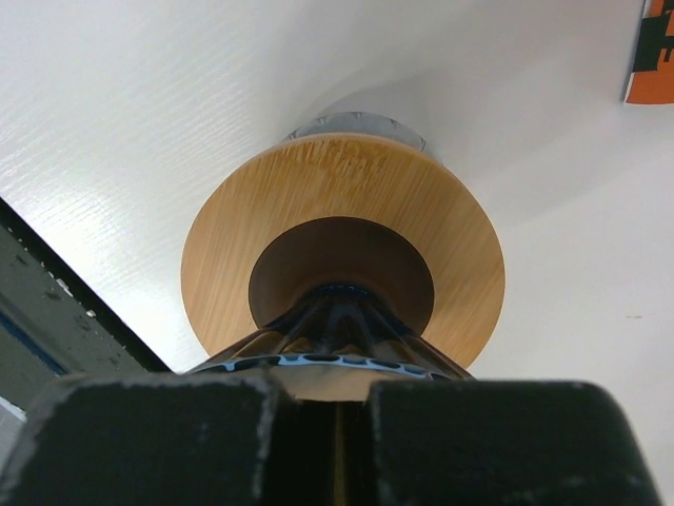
| excess range of pixel (84, 312) relative to pixel (390, 21) | 81 mm |
| pixel (531, 210) ↔ pixel (425, 286) distance | 134 mm |
| range to pixel (531, 210) | 250 mm |
| camera-to-pixel (320, 230) distance | 147 mm |
| pixel (58, 82) camera distance | 224 mm |
| pixel (425, 286)/pixel (576, 449) closer to camera | pixel (576, 449) |
